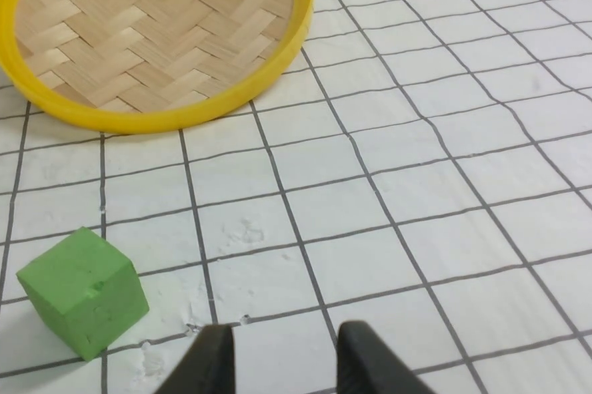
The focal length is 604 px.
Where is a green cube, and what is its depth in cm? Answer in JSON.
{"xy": [82, 291], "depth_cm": 22.5}
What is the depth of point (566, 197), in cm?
29.5
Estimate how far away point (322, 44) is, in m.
0.426
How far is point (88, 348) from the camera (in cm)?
23.8
